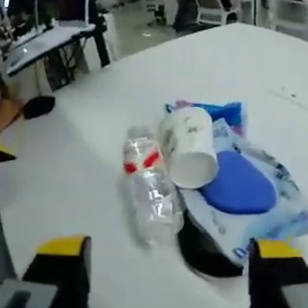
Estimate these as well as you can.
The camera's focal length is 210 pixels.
Please work out how wide the white paper cup at (188, 146) is.

6.0 centimeters.

What's the real length of the white paper cup at (188, 146), longest dimension?

10.0 centimeters.

Depth to the white paper cup at (188, 146), please.

21.3 centimeters.

